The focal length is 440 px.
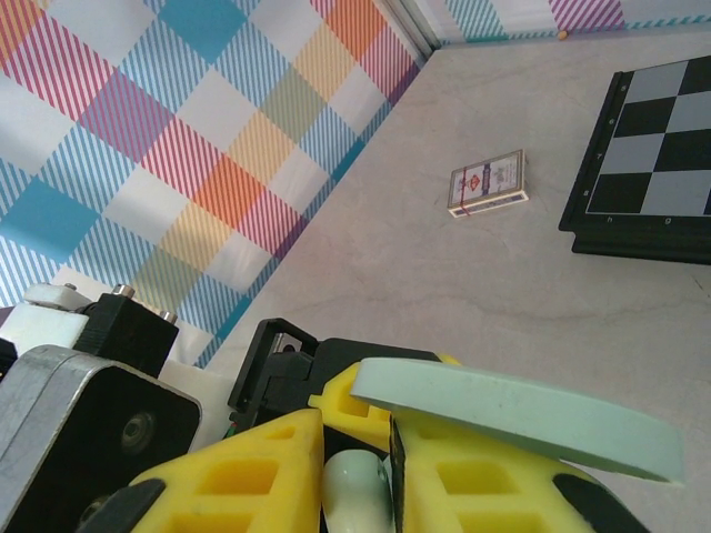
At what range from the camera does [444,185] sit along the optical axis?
0.561 meters

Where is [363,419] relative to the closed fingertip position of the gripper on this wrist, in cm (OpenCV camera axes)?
(0.2, 0.6, 2.5)

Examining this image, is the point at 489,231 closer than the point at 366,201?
Yes

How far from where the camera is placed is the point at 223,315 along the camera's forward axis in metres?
0.763

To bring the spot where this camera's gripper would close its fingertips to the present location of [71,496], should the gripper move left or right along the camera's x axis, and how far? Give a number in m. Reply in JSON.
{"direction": "left", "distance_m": 0.055}

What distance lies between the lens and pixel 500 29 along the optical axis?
2.127ft

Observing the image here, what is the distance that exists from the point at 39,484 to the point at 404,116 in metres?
0.698

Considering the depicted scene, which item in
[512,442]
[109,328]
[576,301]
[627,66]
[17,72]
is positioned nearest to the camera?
[512,442]

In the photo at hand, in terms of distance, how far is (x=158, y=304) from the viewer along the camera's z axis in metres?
0.693

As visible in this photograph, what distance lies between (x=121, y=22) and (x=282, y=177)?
0.302 meters

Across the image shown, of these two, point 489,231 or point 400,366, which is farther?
point 489,231

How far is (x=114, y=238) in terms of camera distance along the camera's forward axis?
2.053ft

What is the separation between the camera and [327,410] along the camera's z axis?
0.402ft

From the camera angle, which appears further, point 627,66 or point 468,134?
point 468,134

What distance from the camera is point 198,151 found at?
64.8cm

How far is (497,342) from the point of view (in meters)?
0.410

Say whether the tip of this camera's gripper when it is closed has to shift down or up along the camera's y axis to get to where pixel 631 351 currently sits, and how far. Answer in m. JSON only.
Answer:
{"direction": "down", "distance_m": 0.030}

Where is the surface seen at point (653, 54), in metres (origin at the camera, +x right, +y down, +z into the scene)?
(0.321, -0.225, 0.457)

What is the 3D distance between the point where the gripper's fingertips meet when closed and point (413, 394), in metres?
0.024

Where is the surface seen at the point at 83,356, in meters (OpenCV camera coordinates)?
(-0.056, 0.019, 0.091)

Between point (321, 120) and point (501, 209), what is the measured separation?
0.382 m

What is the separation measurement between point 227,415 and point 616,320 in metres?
0.330

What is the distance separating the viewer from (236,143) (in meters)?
0.675

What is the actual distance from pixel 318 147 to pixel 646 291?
54.8cm

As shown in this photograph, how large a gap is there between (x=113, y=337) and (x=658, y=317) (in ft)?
1.229

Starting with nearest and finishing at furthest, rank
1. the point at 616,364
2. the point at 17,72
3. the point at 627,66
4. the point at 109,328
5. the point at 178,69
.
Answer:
the point at 109,328 → the point at 616,364 → the point at 627,66 → the point at 17,72 → the point at 178,69

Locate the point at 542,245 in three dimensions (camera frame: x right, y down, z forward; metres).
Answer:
(0.190, -0.022, 0.429)
